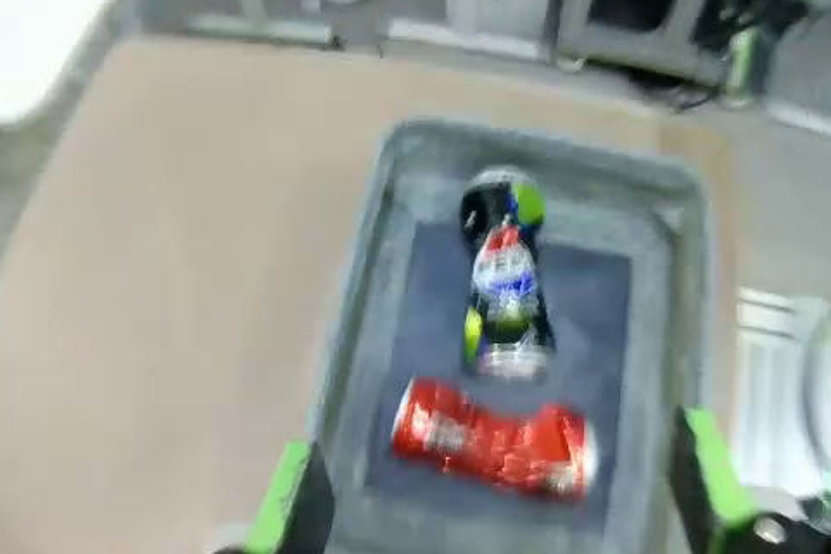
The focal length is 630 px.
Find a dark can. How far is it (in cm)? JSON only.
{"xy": [508, 333], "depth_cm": 37.9}
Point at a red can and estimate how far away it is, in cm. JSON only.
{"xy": [543, 454], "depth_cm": 34.7}
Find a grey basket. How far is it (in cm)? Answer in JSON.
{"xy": [624, 264], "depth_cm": 43.6}
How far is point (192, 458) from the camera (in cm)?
40.6
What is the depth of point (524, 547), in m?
0.362
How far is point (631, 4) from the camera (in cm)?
142.0
